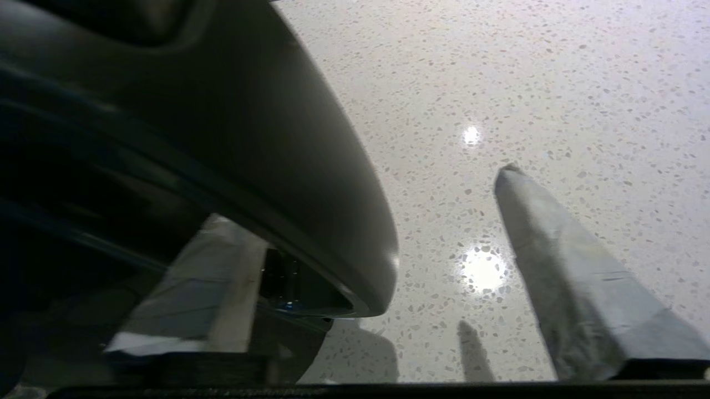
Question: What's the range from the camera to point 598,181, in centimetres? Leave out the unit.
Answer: 22.4

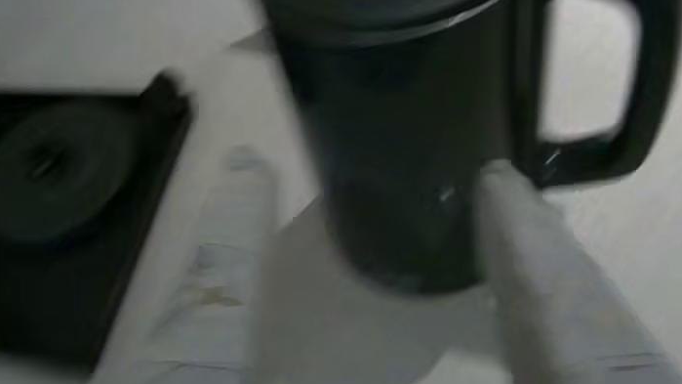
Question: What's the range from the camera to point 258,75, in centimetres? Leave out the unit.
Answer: 52.2

